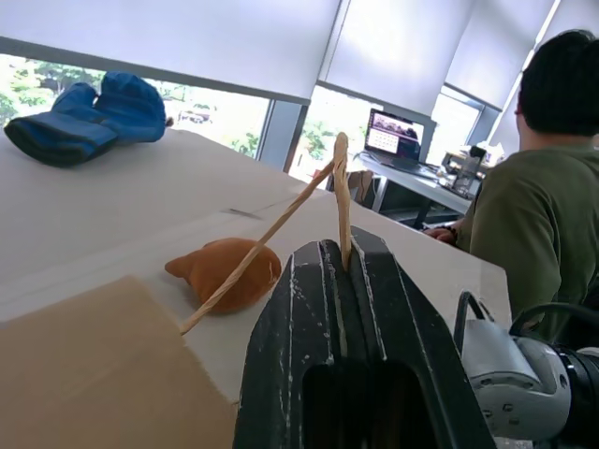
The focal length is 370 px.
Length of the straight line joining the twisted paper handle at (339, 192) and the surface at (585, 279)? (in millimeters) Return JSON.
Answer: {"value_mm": 922}
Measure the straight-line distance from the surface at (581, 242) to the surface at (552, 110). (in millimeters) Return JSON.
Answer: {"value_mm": 300}
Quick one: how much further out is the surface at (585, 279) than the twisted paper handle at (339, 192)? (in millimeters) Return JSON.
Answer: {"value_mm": 689}
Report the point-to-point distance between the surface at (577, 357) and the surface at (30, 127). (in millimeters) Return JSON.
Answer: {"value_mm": 642}
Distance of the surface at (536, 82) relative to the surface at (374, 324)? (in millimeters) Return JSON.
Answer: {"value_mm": 992}
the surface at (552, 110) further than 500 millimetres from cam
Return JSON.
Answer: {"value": true}
